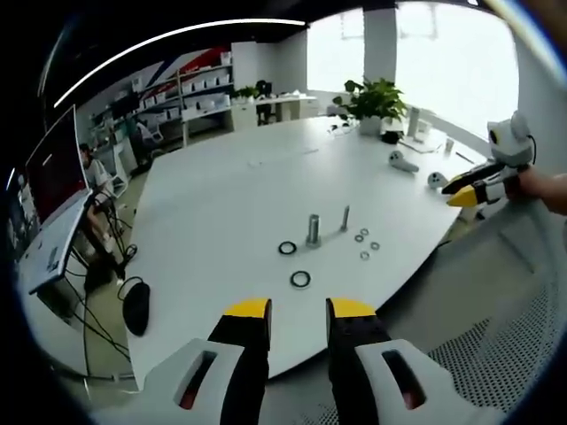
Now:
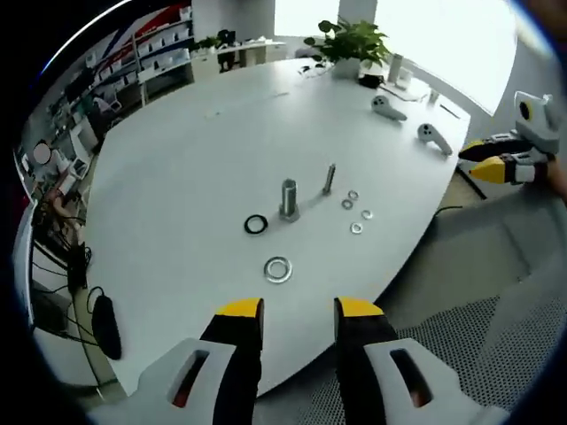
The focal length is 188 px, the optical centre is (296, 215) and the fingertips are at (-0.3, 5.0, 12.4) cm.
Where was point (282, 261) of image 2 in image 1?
[305, 274]
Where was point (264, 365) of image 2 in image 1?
[270, 364]
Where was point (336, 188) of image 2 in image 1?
[351, 226]
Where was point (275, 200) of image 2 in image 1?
[304, 232]
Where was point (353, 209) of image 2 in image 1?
[364, 241]
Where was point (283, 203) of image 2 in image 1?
[309, 233]
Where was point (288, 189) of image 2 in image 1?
[313, 220]
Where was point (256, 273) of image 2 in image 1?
[284, 281]
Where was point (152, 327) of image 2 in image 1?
[182, 313]
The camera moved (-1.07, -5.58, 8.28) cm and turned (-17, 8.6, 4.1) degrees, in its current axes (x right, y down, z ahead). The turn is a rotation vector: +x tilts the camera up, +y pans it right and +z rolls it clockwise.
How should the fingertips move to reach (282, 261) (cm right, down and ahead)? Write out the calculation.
Same point in image 1: (305, 274)
Lens distortion: small
Without the rotation = (305, 274) rotated by (17, -8.6, -4.1) degrees = (279, 217)
Disparity in y = 217 − 261 = -44 px
Pixels from centre = 217 − 215 = 2 px
Depth = (focal length × move down − pixels from centre × move ahead) ÷ disparity = (188 × (-5.58) − 2 × 8.28) ÷ (-44) = (-1049.04 − 16.56) ÷ (-44) = -1065.6 ÷ (-44) = 24.2 cm
Right of the camera = (x − centre x) × depth ÷ focal length = (282 − 296) × 24.2 ÷ 188 = -1.8 cm
Down from the camera = (y − centre y) × depth ÷ focal length = (261 − 215) × 24.2 ÷ 188 = 5.9 cm
Offset = (right, down, depth) − fingertips = (-1.8, 5.9, 24.2) − (-0.3, 5.0, 12.4) = (-1.5, 0.9, 11.8) cm
Would closing now pinch that exact spot? no
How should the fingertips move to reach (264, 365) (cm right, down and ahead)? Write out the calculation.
Same point in image 1: (270, 364)
Lens distortion: too large to triangulate
Depth ≈ 17.3 cm
Right of the camera ≈ -3.9 cm
Down from the camera ≈ 18.2 cm
Offset = (right, down, depth) − fingertips = (-3.9, 18.2, 17.3) − (-0.3, 5.0, 12.4) = (-3.6, 13.2, 4.9) cm
Would closing now pinch that exact spot? no
